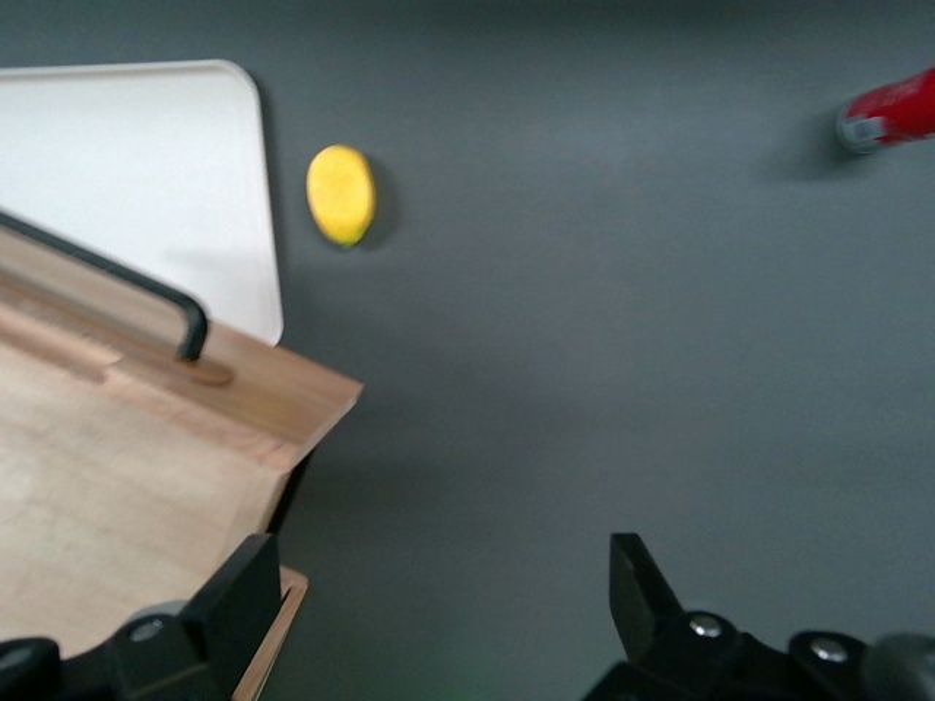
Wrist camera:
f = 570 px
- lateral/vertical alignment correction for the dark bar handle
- 0.130 metres to the left and 0.052 metres up in the end effector's frame.
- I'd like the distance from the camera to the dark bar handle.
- The depth is 0.280 metres.
